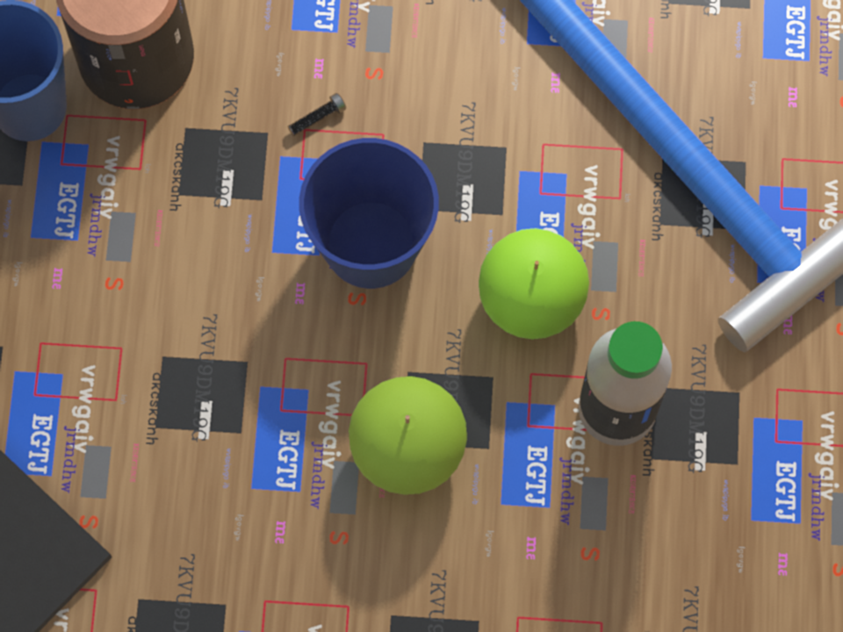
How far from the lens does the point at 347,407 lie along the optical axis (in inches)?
58.79

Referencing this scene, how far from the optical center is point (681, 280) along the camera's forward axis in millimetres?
1518

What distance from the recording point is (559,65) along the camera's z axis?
1.56 metres

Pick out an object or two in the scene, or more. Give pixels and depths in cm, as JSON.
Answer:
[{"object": "can", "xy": [130, 48], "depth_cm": 145.7}, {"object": "cup", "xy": [369, 210], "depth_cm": 152.7}]

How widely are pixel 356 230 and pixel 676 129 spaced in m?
0.21

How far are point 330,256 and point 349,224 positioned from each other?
0.09 metres

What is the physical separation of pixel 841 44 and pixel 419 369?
34.5cm

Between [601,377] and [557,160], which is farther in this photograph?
[557,160]

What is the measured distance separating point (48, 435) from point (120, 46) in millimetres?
239

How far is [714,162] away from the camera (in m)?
1.52

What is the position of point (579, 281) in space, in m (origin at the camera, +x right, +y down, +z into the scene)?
(0.094, -0.021, 1.464)

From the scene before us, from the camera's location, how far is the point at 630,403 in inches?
55.03

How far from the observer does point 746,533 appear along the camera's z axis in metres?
1.47

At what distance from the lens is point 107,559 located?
1461 millimetres

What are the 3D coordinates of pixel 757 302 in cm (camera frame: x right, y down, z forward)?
(20.3, -0.8, 148.6)

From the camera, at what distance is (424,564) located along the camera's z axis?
146.5 cm

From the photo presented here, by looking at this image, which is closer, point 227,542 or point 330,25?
point 227,542
